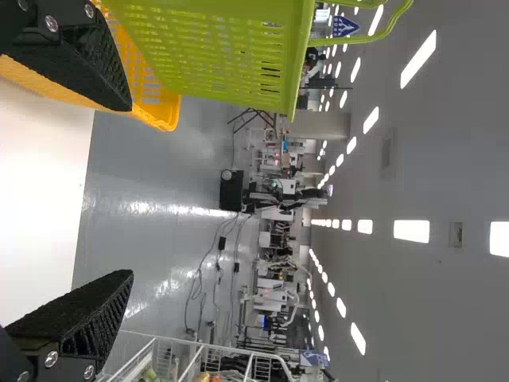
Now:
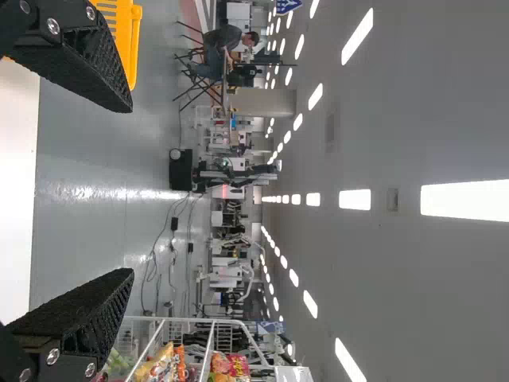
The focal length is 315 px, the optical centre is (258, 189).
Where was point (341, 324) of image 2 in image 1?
[392, 365]
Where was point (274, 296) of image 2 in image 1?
[320, 324]
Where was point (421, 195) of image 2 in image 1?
[491, 232]
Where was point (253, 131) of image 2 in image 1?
[305, 153]
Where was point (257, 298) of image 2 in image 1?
[301, 324]
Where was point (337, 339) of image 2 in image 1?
[387, 380]
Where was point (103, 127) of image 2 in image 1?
[160, 149]
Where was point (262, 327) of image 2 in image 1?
[304, 357]
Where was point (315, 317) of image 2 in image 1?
[363, 353]
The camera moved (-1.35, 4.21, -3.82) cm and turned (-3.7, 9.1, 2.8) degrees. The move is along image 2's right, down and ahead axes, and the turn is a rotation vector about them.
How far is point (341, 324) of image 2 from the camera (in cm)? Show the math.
Same point in image 1: (392, 365)
Lens distortion: small
Without the rotation = (392, 365) rotated by (3.7, -9.1, -2.8) degrees = (340, 326)
Parallax in y = 326 - 324 = 2 px, too small to triangulate
Estimated depth ≈ 495.7 cm
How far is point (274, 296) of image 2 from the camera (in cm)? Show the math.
Same point in image 1: (320, 324)
Lens distortion: small
Without the rotation = (320, 324) rotated by (3.7, -9.1, -2.8) degrees = (274, 296)
Parallax in x = 274 - 274 = 0 px, too small to triangulate
Estimated depth ≈ 1002.1 cm
